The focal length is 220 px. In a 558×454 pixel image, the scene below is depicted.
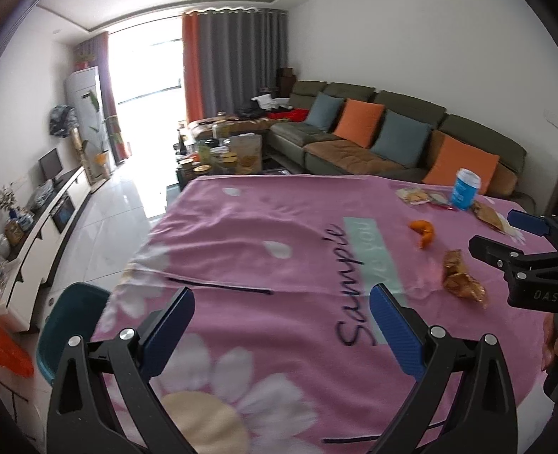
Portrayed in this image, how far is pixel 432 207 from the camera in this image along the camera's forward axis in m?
0.335

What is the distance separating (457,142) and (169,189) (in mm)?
1777

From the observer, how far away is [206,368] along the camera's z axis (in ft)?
0.466

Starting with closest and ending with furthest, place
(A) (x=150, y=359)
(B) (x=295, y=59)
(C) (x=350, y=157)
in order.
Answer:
1. (A) (x=150, y=359)
2. (C) (x=350, y=157)
3. (B) (x=295, y=59)

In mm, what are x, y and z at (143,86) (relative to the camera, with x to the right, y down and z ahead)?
(-2246, -2309, 2502)

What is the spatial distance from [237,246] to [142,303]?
0.433ft

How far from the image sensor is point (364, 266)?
0.236 m

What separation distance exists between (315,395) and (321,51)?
3286 mm

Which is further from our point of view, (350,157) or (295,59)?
(295,59)

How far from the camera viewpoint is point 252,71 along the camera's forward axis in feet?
9.540

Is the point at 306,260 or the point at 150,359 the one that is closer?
the point at 150,359

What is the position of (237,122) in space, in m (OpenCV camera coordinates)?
(-0.468, -1.175, 2.215)

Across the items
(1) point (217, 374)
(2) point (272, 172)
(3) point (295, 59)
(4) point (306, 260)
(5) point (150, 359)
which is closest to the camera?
(5) point (150, 359)

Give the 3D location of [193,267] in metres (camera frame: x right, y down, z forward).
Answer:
(-0.097, 0.045, 0.230)

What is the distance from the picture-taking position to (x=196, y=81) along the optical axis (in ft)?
8.734

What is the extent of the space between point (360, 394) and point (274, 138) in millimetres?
2256

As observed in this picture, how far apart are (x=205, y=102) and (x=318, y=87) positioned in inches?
71.60

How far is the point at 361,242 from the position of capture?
26.9cm

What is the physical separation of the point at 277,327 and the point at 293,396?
0.214ft

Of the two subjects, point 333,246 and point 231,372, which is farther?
point 333,246

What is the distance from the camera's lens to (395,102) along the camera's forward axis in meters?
1.433

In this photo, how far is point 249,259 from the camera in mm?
245

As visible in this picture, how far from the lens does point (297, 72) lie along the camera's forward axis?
9.393ft
